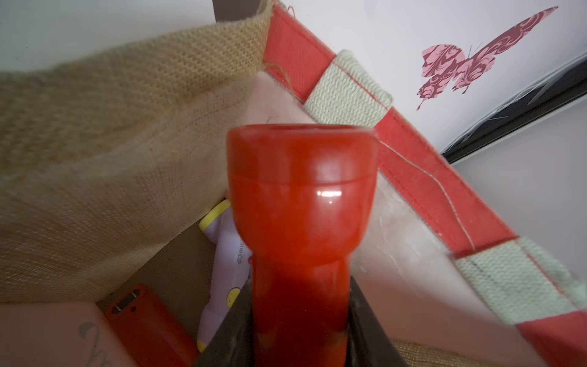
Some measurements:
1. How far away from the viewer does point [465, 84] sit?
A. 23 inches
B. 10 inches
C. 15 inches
C. 15 inches
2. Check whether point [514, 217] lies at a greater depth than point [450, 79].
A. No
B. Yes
B. Yes
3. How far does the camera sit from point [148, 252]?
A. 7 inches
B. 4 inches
A. 7 inches
